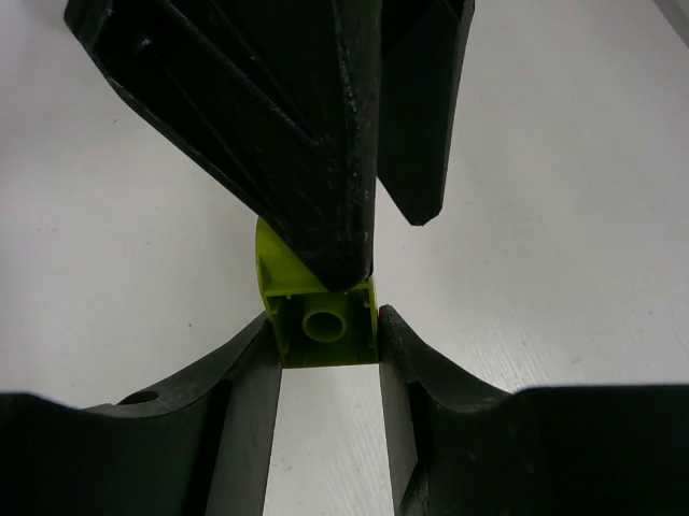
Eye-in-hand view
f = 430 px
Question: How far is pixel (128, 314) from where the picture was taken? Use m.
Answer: 0.355

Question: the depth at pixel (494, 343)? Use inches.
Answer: 12.4

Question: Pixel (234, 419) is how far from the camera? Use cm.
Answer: 8.0

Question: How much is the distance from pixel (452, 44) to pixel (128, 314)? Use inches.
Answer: 13.0

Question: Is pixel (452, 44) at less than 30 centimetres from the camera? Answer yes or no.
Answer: Yes.

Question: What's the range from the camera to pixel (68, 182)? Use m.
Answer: 0.395

